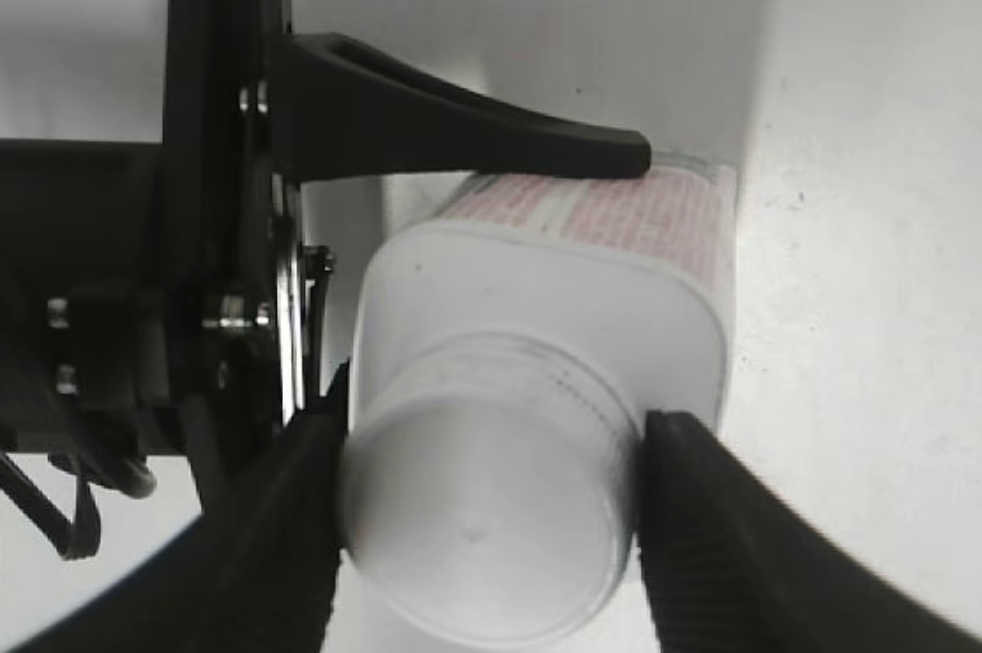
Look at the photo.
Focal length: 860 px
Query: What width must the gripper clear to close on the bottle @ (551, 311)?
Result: Edge to edge, the bottle @ (551, 311) spans 5.4 centimetres.
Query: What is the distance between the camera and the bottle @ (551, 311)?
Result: Looking through the camera, the bottle @ (551, 311) is about 11.5 centimetres away.
